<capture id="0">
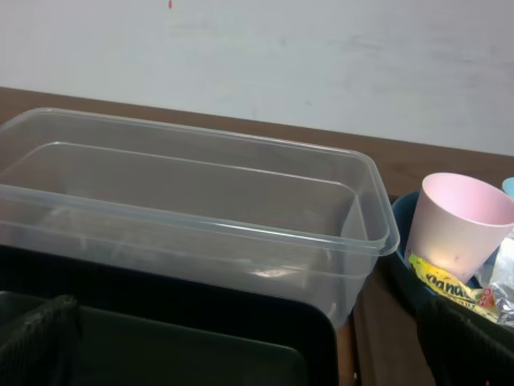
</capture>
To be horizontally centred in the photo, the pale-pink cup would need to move left.
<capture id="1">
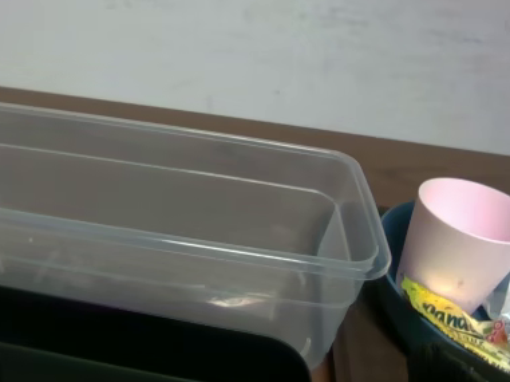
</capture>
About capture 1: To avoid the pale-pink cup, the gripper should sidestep left.
